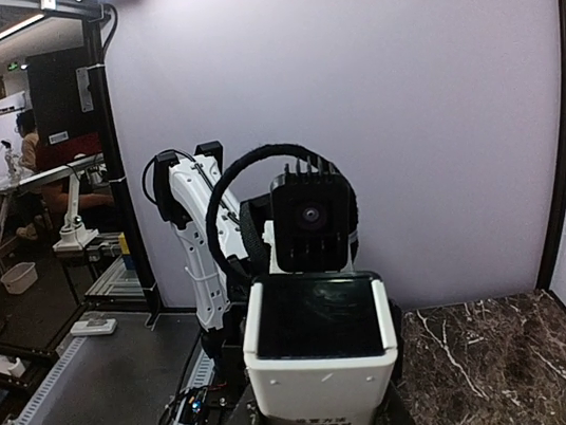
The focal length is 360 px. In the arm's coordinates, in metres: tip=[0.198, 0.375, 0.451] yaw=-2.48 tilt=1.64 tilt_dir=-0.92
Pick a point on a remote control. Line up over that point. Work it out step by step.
Remote control: at (320, 368)
Where the gripper would land: (318, 394)
Offset right in the picture ~ 0.002 m
Offset up in the picture ~ -0.015 m (as if seen from straight overhead; perspective puts the point's pixel above the landing spot)
Picture right, in the arm's axes = (cos(yaw), sin(yaw)) = (cos(-2.48), sin(-2.48)) = (-0.789, -0.614)
Picture up, in the arm's axes = (-sin(yaw), cos(yaw)) = (0.614, -0.789)
Move = offset right * picture right + offset up * picture up = 0.002 * (-0.789, -0.614) + (-0.015) * (0.614, -0.789) = (-0.011, 0.011) m
Goal = tip + move = (0.198, 0.375) + (-0.011, 0.011) = (0.187, 0.386) m
Length of the move = sqrt((-0.011)**2 + 0.011**2) = 0.016 m
Lined up before the move (within 0.02 m)? 0.016 < 0.02, so yes
